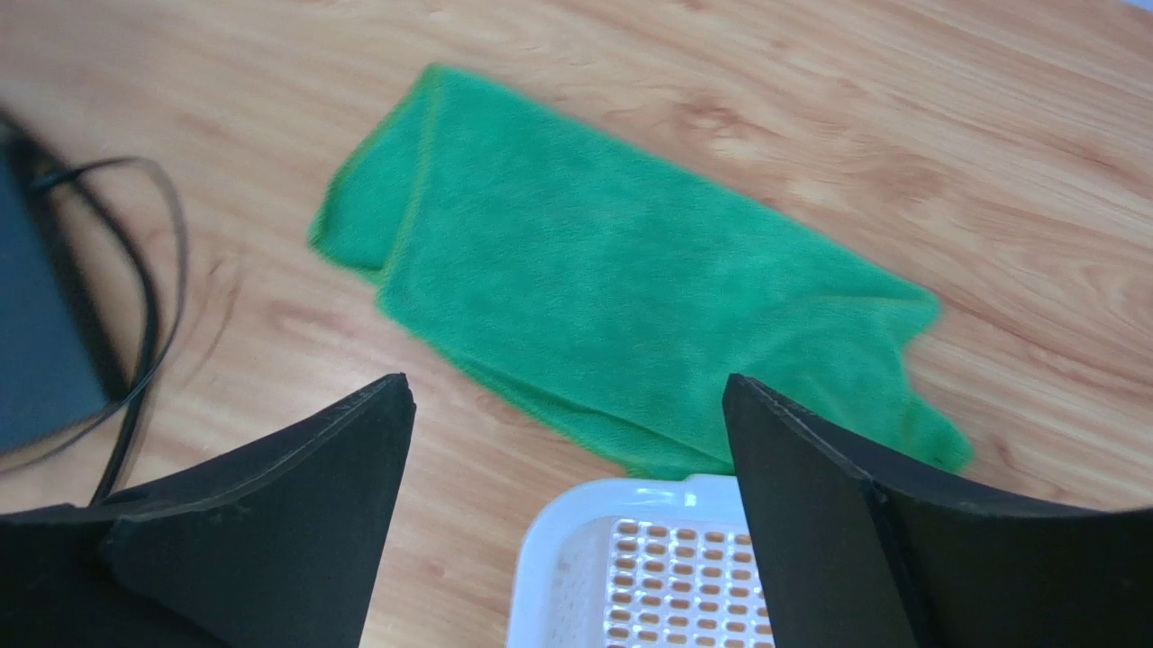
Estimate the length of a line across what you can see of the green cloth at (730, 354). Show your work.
True size ~ 38.0 cm
Opposite edges: (340, 168), (964, 465)
Size in pixels = sqrt((964 - 340)**2 + (465 - 168)**2) = 691 px
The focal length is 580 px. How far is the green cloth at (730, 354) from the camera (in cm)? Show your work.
Distance from the camera = focal length * true size / size in pixels = 580 * 38.0 / 691 = 31.9 cm
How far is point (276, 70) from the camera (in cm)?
33.1
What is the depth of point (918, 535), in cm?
6.6
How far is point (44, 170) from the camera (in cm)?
32.8
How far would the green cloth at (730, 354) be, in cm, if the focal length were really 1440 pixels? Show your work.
Distance from the camera = focal length * true size / size in pixels = 1440 * 38.0 / 691 = 79.2 cm
